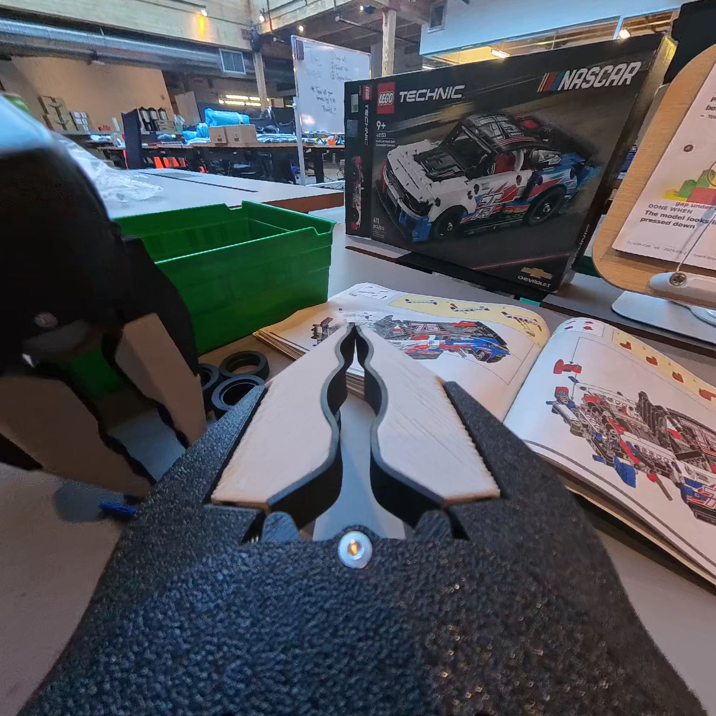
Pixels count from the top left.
Need depth of the open instruction booklet located at (426, 341) from the camera.
Approximately 288mm.
Need depth of the sheet located at (677, 179) from the camera.
Approximately 293mm.
Need depth of the spot at pixel (671, 294) from the camera.
Approximately 292mm.
Need depth of the spot at pixel (59, 271) from the camera.
Approximately 104mm.
Need depth of the spot at pixel (42, 533) from the camera.
Approximately 172mm.
Need depth of the green bin located at (248, 256) from the camera.
Approximately 290mm.
